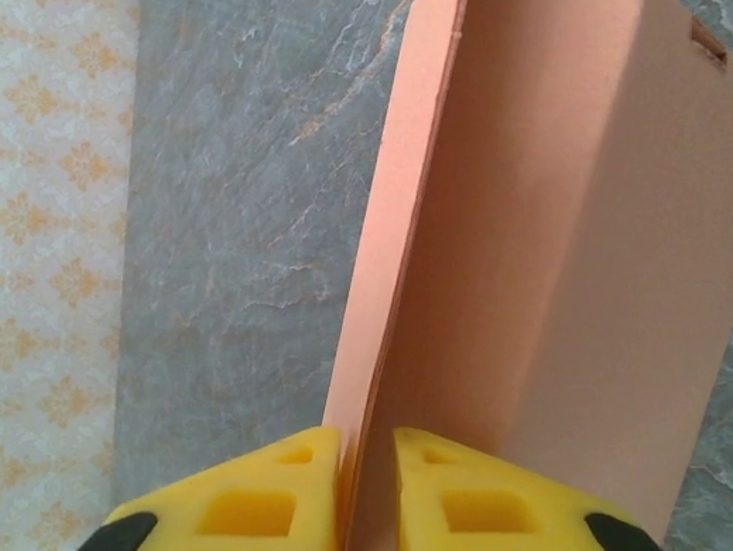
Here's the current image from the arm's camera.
Estimate the true distance between pixel [17, 20] and the matte paper box @ [576, 266]. Use mm. Tell me briefly.
Looks like 758 mm.
Could you estimate how far pixel [701, 458] is from the camera, in mm? Answer in a sentence.
The camera is 159 mm from pixel [701, 458].
I need to know which is nearer the camera, the matte paper box @ [576, 266] or pixel [17, 20]. Tell me briefly.
Should be the matte paper box @ [576, 266].
How far are pixel [257, 363] and pixel [480, 281] from each other, in mm? Tell me briefly.
Just about 297 mm.
does pixel [246, 339] sit further than 530 mm away from the lens
True or false?
false
